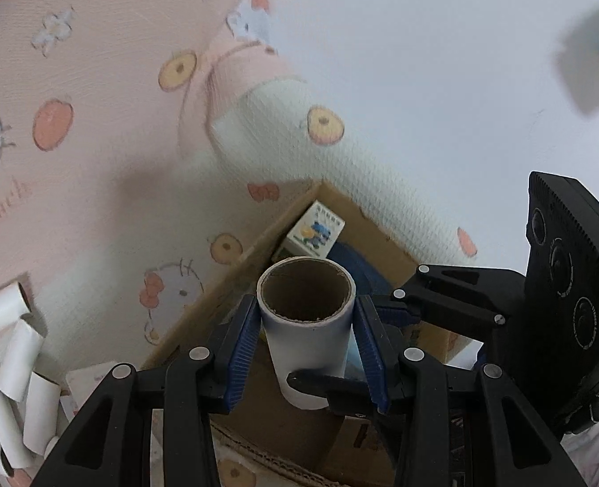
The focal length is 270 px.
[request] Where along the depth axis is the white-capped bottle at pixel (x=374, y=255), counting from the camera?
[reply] I can't spot any white-capped bottle.
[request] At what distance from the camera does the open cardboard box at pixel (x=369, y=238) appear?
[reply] Approximately 34.9 centimetres.
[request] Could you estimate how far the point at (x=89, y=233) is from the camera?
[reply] 32.2 centimetres from the camera.
